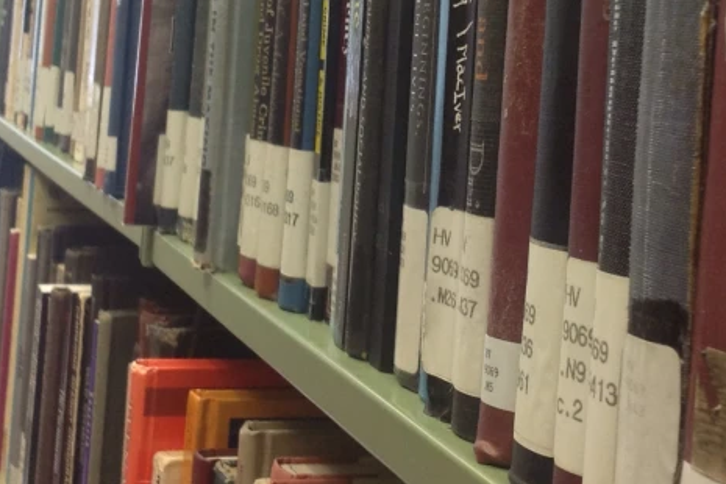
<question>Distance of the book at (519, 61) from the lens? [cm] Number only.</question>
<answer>53.7</answer>
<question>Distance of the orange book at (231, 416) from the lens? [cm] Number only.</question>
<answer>79.2</answer>
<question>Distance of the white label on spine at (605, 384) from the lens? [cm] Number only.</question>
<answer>48.9</answer>
